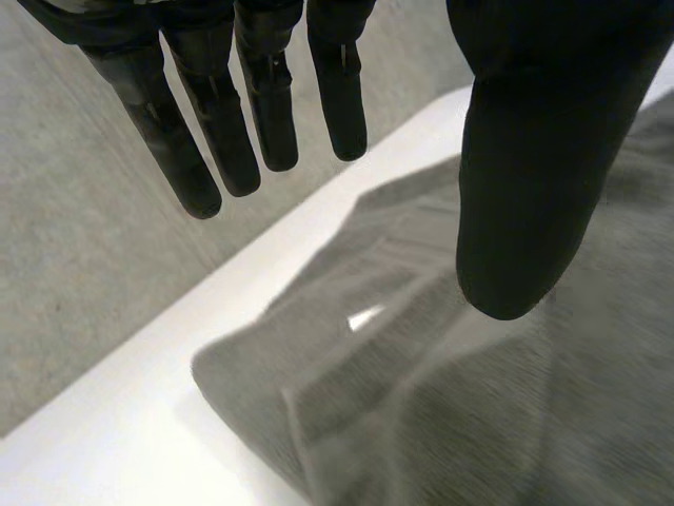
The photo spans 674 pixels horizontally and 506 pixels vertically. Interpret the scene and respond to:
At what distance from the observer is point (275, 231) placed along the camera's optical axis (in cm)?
71.7

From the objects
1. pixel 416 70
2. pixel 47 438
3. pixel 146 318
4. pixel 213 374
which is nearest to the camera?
pixel 213 374

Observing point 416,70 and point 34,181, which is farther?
point 416,70

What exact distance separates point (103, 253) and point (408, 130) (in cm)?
60.0

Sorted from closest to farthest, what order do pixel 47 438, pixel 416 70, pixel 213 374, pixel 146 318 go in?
1. pixel 213 374
2. pixel 47 438
3. pixel 146 318
4. pixel 416 70

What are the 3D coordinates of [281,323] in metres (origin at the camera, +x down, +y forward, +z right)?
(0.060, 0.374, -0.051)

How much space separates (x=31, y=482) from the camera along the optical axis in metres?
0.436

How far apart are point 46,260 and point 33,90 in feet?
0.756

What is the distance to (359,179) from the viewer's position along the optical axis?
2.392 feet

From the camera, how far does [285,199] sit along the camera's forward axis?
30.31 inches

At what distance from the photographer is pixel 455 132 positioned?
691mm

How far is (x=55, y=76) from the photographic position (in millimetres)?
561

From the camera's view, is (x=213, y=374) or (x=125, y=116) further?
(x=125, y=116)

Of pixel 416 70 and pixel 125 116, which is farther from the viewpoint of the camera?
pixel 416 70

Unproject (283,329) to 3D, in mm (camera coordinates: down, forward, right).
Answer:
(64, 365, -48)

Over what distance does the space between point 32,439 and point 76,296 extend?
0.189 m

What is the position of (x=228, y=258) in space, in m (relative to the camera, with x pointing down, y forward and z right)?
(0.004, 0.716, -0.190)

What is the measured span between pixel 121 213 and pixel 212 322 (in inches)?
9.50

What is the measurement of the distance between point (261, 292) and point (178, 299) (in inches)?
8.94

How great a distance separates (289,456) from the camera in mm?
249

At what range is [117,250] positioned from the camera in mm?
621

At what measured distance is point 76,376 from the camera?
60.2cm

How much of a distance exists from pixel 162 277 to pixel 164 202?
0.392 ft
